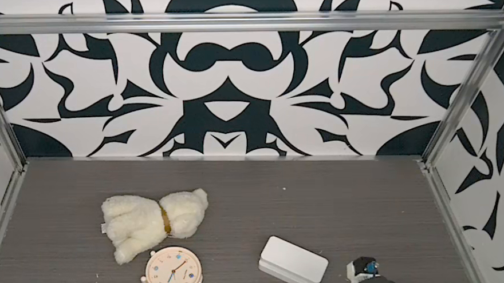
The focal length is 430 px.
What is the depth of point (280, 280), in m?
0.98
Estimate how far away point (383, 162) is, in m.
1.25
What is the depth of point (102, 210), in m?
0.97
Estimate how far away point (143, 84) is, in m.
1.09
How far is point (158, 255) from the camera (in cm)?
99.7
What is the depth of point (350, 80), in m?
1.09
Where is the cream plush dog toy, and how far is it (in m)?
(133, 224), 0.965 m
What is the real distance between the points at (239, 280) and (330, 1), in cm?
64.2
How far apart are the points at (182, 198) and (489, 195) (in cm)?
71.2
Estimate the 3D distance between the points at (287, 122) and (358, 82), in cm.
20.4
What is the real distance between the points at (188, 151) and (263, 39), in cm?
39.3
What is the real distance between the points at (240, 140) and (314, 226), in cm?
31.9
